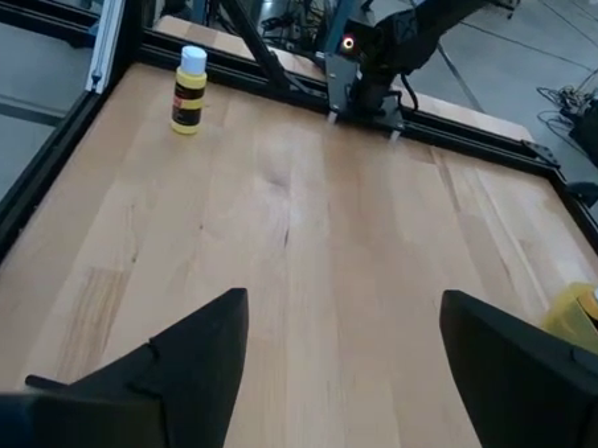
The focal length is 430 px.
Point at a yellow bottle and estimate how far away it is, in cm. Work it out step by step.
Pixel: (192, 78)
Edge pixels: (184, 134), (194, 46)
Span in the image = sqrt((194 - 184)^2 + (134 - 46)^2) = 89 px
Actual span ≈ 10.3 cm
Distance = focal length * actual span / span in the image = 430 * 10.3 / 89 = 49.8 cm
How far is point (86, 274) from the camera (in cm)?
35.8
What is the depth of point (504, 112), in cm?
333.9
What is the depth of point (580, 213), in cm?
69.2
